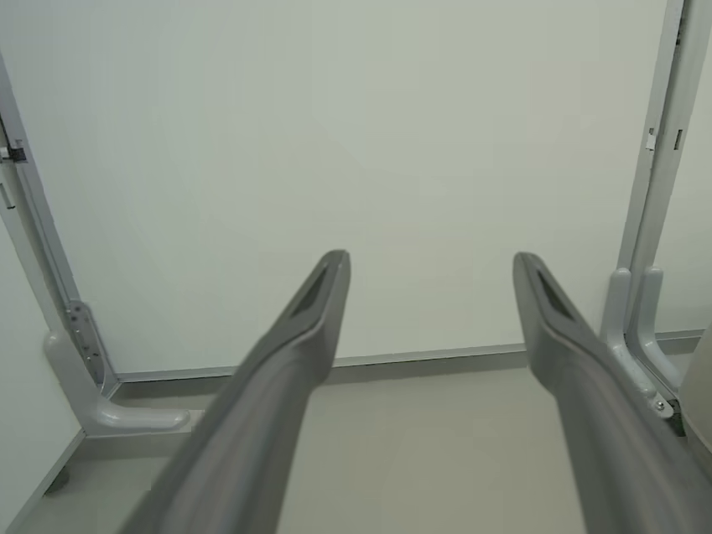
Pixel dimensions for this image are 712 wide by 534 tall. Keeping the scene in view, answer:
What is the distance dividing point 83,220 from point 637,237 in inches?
37.11

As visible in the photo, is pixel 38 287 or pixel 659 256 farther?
pixel 659 256

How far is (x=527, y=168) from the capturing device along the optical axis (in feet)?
2.093

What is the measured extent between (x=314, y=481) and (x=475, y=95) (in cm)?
65.1

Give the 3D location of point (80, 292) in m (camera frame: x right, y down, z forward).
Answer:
(-0.455, 0.042, 0.753)

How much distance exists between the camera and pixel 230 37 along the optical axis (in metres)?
0.570

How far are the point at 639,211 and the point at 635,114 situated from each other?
0.582ft

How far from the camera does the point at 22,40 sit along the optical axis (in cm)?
57.9

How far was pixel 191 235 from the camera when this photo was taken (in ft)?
2.306

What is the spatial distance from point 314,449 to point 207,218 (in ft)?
1.388

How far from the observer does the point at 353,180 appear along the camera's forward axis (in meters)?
0.655

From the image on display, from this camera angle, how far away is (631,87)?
0.576 meters

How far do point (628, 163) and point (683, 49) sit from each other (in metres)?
0.193

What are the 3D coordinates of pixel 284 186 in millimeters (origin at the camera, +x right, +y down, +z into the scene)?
(-108, -127, 663)

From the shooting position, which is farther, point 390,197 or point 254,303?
point 254,303

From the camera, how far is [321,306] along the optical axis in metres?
0.088

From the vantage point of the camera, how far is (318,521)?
621 mm

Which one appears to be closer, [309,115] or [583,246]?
[309,115]

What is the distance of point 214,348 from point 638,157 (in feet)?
2.698

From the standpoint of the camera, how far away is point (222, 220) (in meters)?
0.690

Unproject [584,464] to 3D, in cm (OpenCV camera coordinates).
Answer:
(3.9, 3.4, 6.7)
